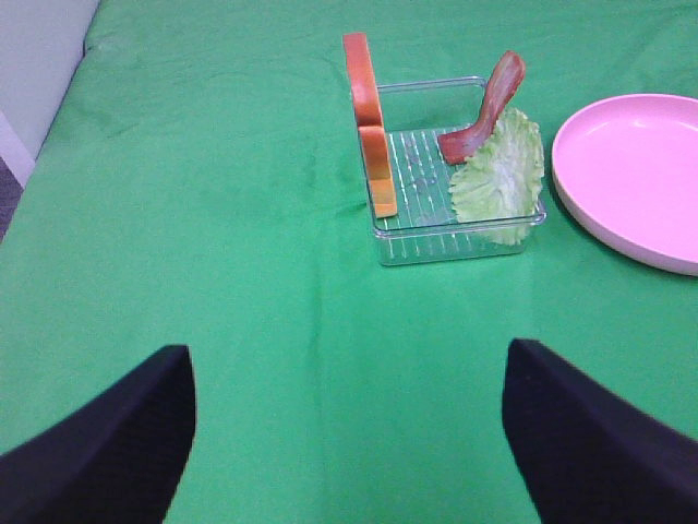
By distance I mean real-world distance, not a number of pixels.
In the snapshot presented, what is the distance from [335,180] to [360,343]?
176mm

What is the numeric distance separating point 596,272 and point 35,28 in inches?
24.13

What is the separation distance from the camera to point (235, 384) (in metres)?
0.38

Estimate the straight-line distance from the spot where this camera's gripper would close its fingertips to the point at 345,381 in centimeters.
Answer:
26.9

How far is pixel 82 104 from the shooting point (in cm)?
60.9

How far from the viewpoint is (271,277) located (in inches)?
17.37

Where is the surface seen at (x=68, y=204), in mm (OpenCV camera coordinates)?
(-260, -31, 506)

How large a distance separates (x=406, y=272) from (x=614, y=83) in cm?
34.8

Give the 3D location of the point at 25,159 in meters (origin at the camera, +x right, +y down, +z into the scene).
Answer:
(-0.329, -0.080, 0.556)

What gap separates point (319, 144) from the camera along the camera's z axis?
0.55 metres

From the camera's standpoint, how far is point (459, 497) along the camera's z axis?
33.0 centimetres

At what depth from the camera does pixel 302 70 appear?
0.64 meters

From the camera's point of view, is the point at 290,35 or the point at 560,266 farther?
the point at 290,35

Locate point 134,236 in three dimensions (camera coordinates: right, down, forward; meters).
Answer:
(-0.187, -0.002, 0.477)

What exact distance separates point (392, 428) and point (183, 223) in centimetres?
25.8

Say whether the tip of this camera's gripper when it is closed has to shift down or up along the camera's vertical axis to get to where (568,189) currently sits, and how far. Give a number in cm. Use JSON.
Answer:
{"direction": "up", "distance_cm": 7.3}

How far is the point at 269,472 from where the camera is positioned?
1.127 ft

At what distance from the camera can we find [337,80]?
62.0 cm

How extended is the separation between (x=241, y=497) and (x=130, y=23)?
0.63 metres

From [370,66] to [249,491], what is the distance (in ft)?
0.99

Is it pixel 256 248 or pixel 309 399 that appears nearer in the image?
pixel 309 399

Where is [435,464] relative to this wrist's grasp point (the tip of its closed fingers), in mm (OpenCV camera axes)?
(56, 111, 222)

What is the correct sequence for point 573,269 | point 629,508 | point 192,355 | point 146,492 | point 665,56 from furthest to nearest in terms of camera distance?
point 665,56 > point 573,269 > point 192,355 > point 146,492 > point 629,508

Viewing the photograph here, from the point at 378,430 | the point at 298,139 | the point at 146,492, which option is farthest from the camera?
the point at 298,139

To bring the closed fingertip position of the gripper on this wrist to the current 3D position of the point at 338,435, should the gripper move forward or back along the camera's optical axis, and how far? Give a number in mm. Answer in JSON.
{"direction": "forward", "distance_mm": 236}

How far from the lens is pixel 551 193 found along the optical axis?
0.49 m

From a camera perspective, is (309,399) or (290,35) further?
(290,35)
